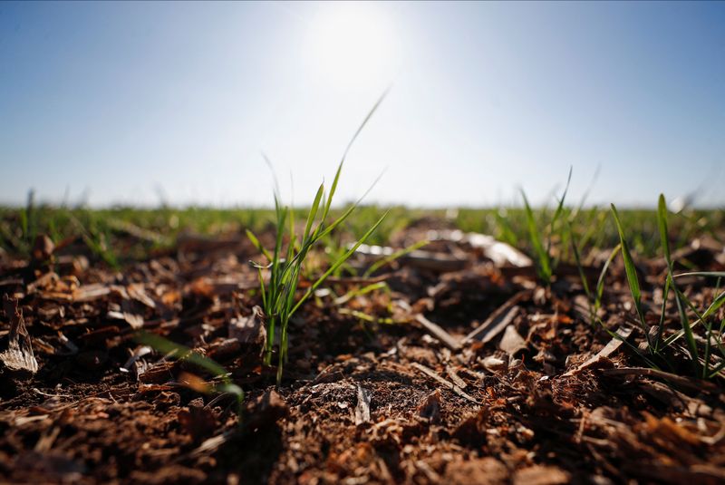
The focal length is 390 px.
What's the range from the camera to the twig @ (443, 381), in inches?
8.3 in

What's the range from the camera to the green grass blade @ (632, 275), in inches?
7.5 in

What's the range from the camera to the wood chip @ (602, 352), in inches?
8.2 in

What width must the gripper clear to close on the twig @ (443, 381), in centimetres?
0.3 cm

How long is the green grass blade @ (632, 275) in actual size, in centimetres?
7.4 cm

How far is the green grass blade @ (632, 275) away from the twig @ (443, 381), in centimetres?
11.0 cm

